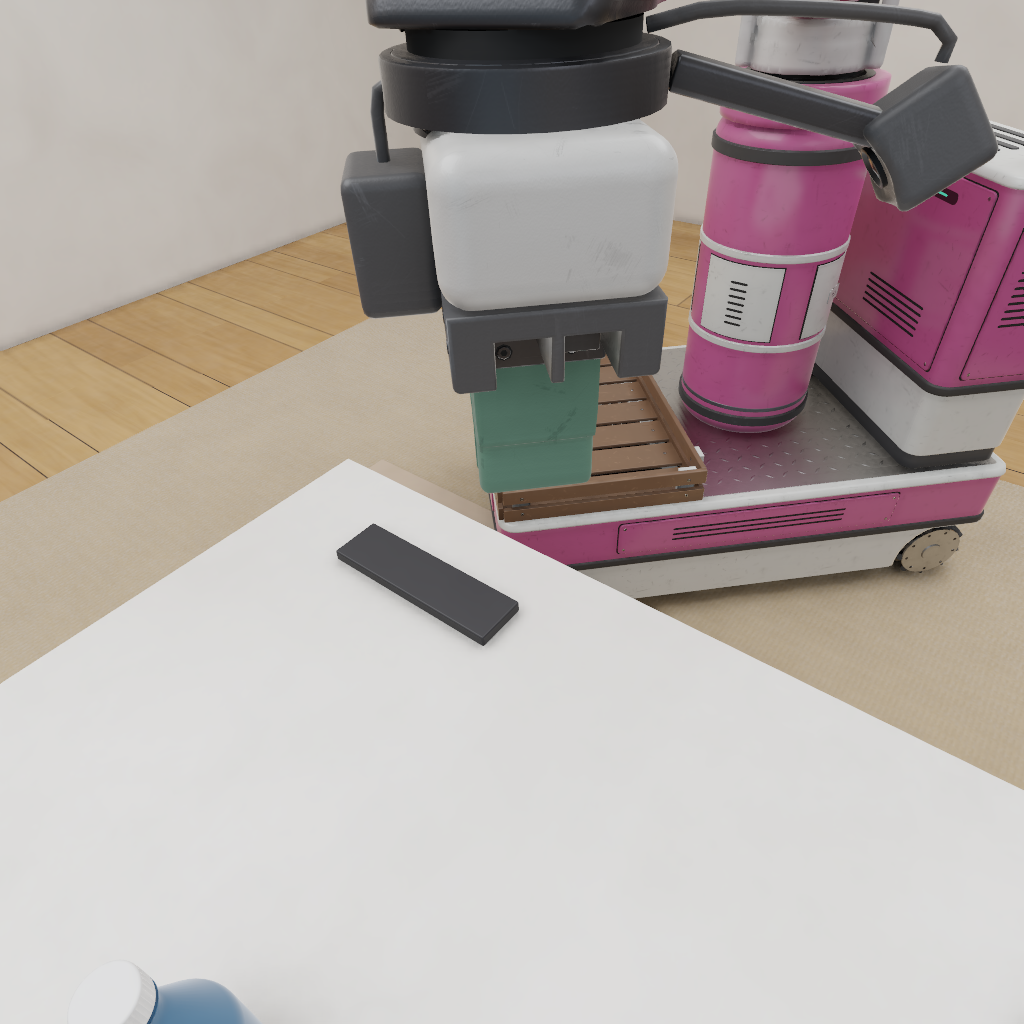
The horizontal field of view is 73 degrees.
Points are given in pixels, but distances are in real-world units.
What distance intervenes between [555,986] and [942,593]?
1.136m

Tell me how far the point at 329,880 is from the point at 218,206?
8.922 feet

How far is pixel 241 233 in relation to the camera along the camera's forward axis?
269.7 centimetres

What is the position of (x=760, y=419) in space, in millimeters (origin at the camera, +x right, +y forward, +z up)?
(431, 1187, 160)

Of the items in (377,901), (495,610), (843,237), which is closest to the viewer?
(377,901)

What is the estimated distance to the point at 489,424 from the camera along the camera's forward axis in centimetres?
21.5

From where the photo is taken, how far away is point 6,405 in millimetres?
1932

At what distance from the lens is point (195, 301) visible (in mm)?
2446

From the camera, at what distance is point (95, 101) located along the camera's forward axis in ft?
7.059

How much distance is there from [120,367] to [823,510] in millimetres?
2000

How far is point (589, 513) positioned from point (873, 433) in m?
0.545

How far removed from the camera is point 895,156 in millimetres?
165

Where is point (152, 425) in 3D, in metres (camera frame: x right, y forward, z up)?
(-0.956, 1.820, 0.230)

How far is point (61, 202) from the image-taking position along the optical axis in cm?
218.0

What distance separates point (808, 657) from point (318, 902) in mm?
938

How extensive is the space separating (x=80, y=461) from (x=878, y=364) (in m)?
1.785

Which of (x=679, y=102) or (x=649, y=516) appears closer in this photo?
(x=649, y=516)

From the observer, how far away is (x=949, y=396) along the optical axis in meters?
1.037

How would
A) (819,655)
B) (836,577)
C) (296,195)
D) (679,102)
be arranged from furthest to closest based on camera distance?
(296,195) → (679,102) → (836,577) → (819,655)

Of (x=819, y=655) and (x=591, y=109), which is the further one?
(x=819, y=655)

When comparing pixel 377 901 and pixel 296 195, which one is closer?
pixel 377 901

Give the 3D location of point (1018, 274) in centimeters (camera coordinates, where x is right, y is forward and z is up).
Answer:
(68.0, 91.9, 31.9)

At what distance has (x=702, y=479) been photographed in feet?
3.501
